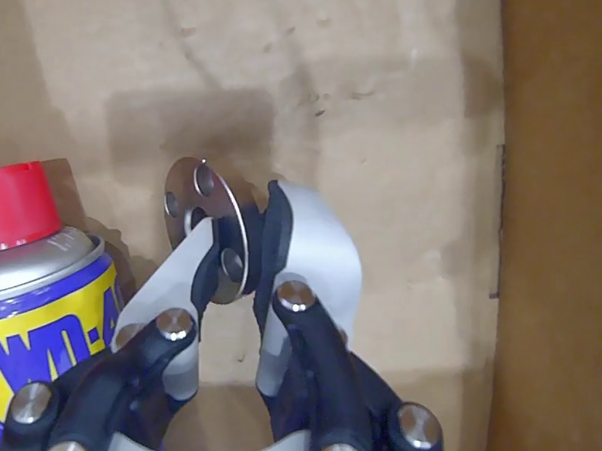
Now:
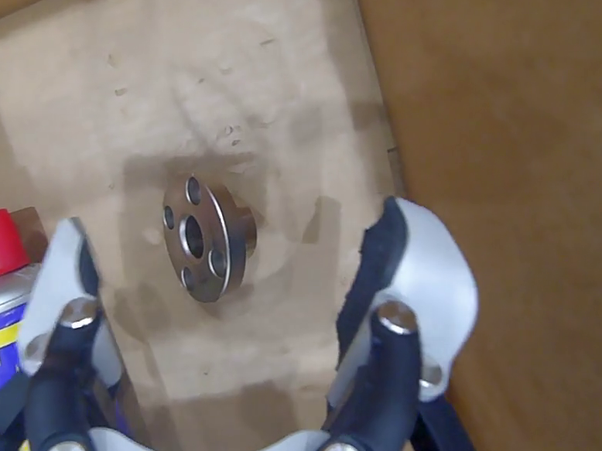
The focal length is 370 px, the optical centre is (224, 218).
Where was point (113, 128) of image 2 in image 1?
[173, 75]
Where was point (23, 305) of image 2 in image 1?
[60, 284]
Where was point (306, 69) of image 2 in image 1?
[423, 34]
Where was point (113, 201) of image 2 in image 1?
[163, 164]
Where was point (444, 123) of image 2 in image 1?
out of view
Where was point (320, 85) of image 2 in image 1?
[435, 57]
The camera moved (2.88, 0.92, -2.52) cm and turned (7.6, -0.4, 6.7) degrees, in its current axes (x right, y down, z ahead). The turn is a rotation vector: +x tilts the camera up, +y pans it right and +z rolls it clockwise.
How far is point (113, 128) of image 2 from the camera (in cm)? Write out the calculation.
Match in image 1: (173, 75)
Lens distortion: small
Without the rotation = (173, 75) rotated by (-7.6, 0.4, -6.7) degrees = (165, 135)
Shift in x = 165 − 113 = 52 px
Pixels from centre = 165 − 224 = -59 px
Depth = (focal length × move right − pixels from centre × move ahead) ÷ shift = (370 × 2.88 − (-59) × (-2.52)) ÷ 52 = (1065.6 − 148.68) ÷ 52 = 916.92 ÷ 52 = 17.6 cm
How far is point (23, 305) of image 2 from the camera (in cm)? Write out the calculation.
Match in image 1: (60, 284)
Lens distortion: small
Without the rotation = (60, 284) rotated by (-7.6, 0.4, -6.7) degrees = (69, 355)
Shift in y = 355 − 305 = 50 px
Pixels from centre = 355 − 218 = 137 px
Depth = (focal length × move down − pixels from centre × move ahead) ÷ shift = (370 × 0.92 − 137 × (-2.52)) ÷ 50 = (340.4 − (-345.24)) ÷ 50 = 685.64 ÷ 50 = 13.7 cm
